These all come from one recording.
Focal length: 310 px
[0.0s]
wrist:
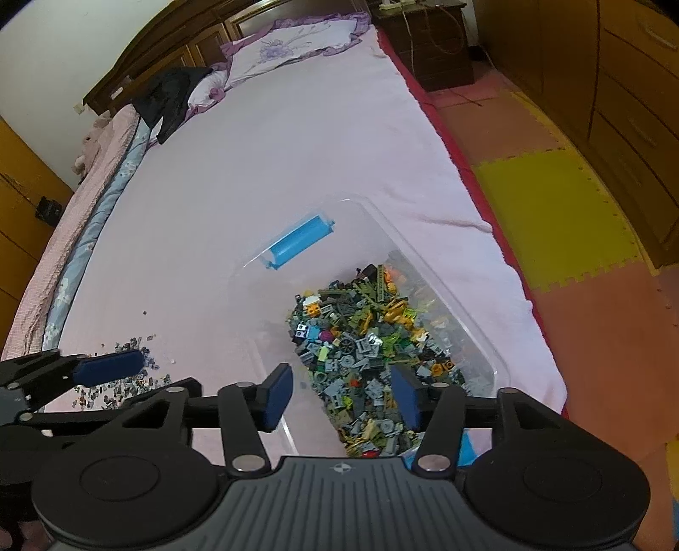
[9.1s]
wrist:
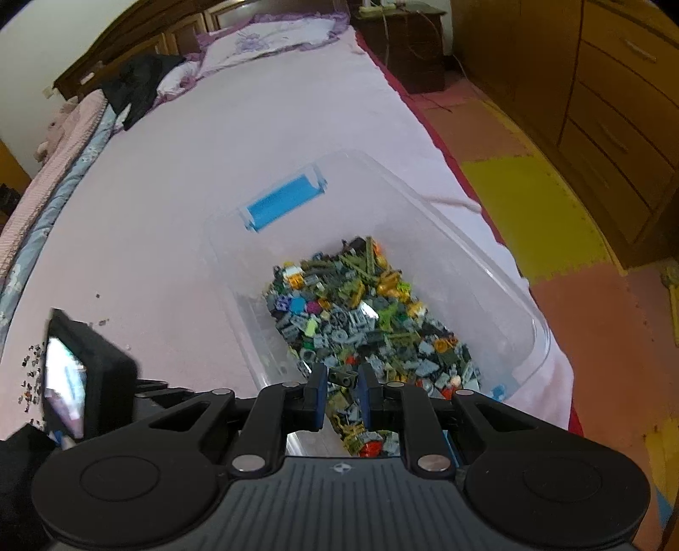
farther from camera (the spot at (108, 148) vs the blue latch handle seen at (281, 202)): The spot at (108, 148).
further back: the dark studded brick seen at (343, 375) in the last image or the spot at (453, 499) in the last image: The dark studded brick seen at (343, 375) in the last image.
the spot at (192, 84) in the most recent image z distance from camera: 111.4 cm.
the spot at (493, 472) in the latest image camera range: 5.0 cm.
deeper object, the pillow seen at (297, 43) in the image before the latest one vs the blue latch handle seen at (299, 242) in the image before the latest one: The pillow.
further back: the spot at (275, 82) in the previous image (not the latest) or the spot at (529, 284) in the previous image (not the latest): The spot at (275, 82) in the previous image (not the latest).
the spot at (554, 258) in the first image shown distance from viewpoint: 85.1 cm.
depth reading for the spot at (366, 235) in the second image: 41.5 cm.
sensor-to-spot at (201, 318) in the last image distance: 40.4 cm.
